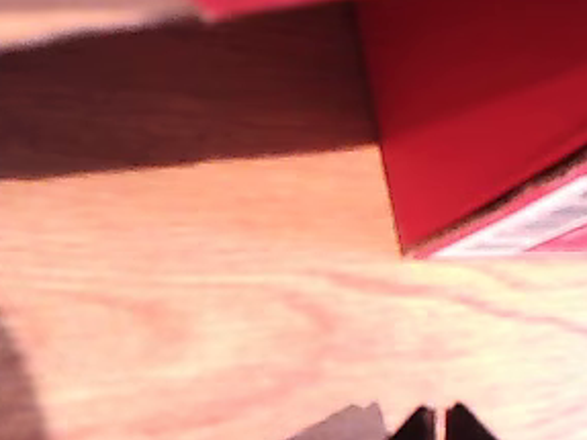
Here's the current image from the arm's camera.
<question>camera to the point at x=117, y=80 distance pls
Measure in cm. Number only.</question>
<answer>15.9</answer>
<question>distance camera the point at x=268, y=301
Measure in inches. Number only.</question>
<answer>6.2</answer>
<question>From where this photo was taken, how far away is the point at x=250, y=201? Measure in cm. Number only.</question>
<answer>16.3</answer>
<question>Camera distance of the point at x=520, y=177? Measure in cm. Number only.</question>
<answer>13.2</answer>
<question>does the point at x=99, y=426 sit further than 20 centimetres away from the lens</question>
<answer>No.</answer>
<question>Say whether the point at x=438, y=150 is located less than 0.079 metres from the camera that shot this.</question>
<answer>No.</answer>
